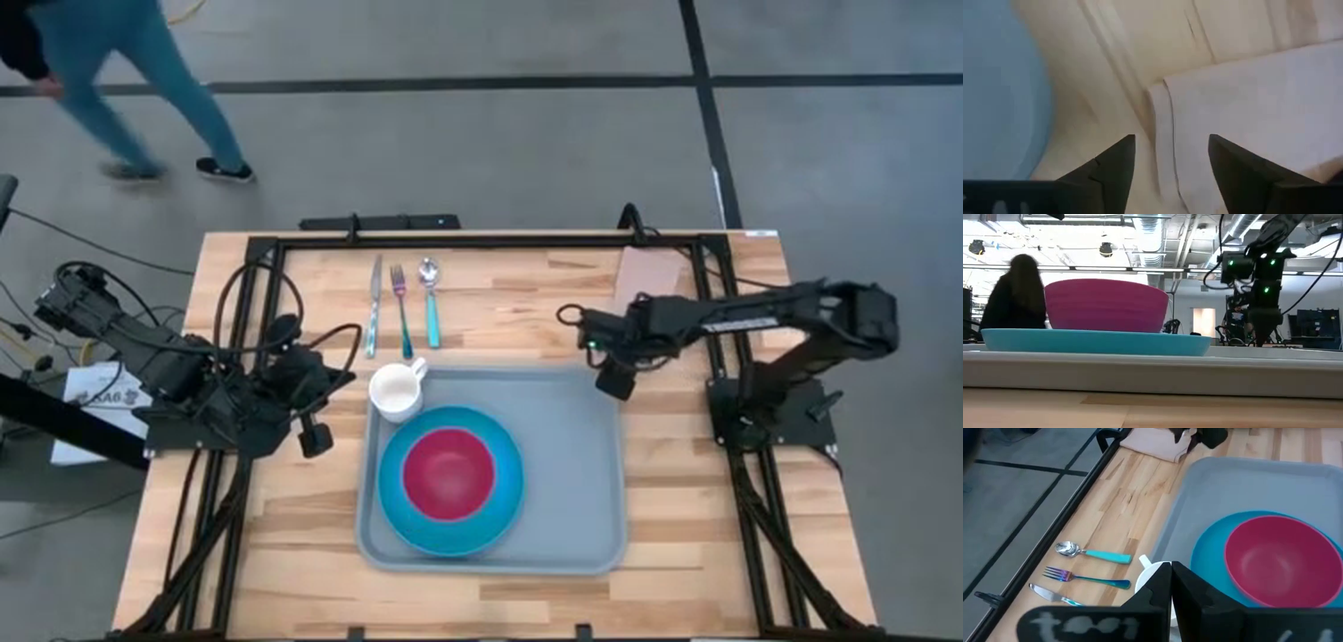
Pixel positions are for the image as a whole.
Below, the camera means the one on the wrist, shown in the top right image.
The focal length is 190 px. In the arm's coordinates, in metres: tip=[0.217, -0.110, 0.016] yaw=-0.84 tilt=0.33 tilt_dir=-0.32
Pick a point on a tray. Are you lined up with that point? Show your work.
Tray: at (999, 89)
Spot straight below the gripper: (1156, 126)
Gap right in the image ≈ -0.091 m
Gap up in the image ≈ 0.029 m
Image right, in the arm's axes = (cos(yaw), sin(yaw)) = (cos(-0.84), sin(-0.84)) = (0.667, -0.745)
Image up, in the arm's axes = (-sin(yaw), cos(yaw)) = (0.745, 0.667)
Move = gap right · image right + gap up · image up = -0.091 · (0.667, -0.745) + 0.029 · (0.745, 0.667) = (-0.039, 0.087) m
New position = tip + move = (0.217, -0.110) + (-0.039, 0.087) = (0.178, -0.023) m
Length of the move = √((-0.039)² + 0.087²) = 0.095 m
Lined up (within 0.02 m)? 0.095 ≥ 0.02, so no
